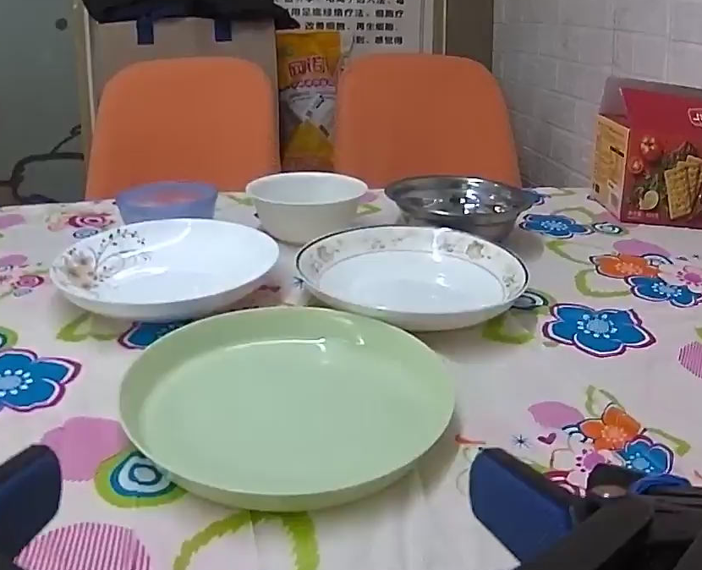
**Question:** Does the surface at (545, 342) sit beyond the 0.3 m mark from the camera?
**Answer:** yes

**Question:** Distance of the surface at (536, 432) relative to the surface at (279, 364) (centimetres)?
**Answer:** 16.5 cm

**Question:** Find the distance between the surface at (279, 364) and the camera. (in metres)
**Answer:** 0.397 m

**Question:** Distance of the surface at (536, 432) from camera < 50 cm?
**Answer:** yes

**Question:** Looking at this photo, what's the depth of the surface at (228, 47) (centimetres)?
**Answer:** 137.8 cm

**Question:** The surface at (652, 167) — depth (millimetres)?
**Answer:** 677 mm

